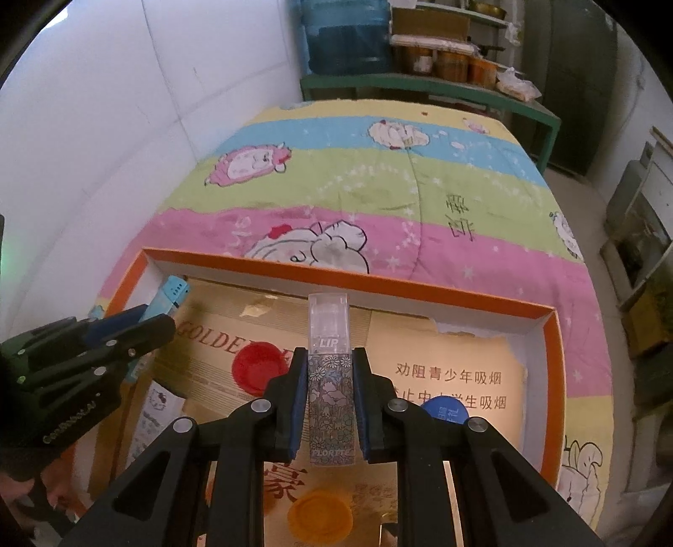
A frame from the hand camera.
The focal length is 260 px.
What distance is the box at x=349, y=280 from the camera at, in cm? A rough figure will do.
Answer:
14 centimetres
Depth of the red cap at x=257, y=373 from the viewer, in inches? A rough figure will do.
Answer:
5 inches
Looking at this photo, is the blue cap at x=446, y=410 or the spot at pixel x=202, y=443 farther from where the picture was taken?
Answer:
the blue cap at x=446, y=410
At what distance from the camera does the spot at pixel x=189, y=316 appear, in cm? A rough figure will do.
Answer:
17 centimetres
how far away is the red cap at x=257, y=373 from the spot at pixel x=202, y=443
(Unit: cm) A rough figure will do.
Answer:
7 centimetres
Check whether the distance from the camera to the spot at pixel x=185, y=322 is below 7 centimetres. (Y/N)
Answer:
N
